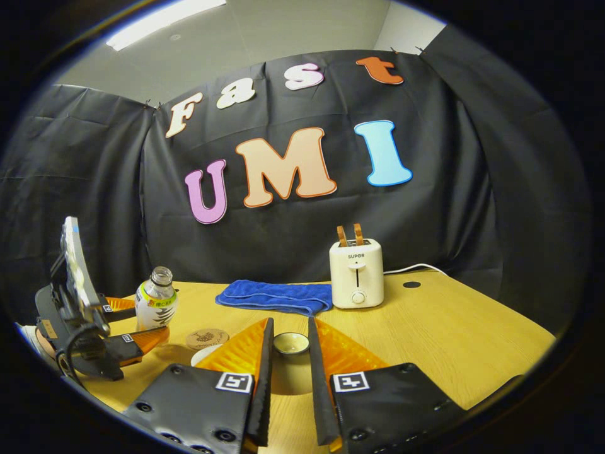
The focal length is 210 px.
The spot at pixel (x=383, y=316) has a depth from the camera of three hundred seventy-six millimetres.
From the lens, the spot at pixel (x=121, y=239) is about eight hundred twenty-eight millimetres away.
Depth-wise, of the spot at pixel (x=325, y=151) and the spot at pixel (x=234, y=315), the nearer is the spot at pixel (x=234, y=315).
In camera coordinates, the spot at pixel (x=332, y=345) has a depth of ninety-five millimetres.
The range from the camera to the spot at pixel (x=293, y=231) is eight hundred twelve millimetres.
The z-distance from the camera to the spot at pixel (x=254, y=258) is eight hundred sixty millimetres.
The direct distance between the spot at pixel (x=234, y=315) and the spot at pixel (x=383, y=316) works out to three hundred seventy-one millimetres.
